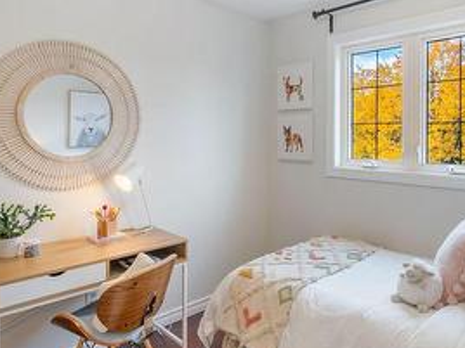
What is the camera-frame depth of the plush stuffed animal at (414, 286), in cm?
172.8
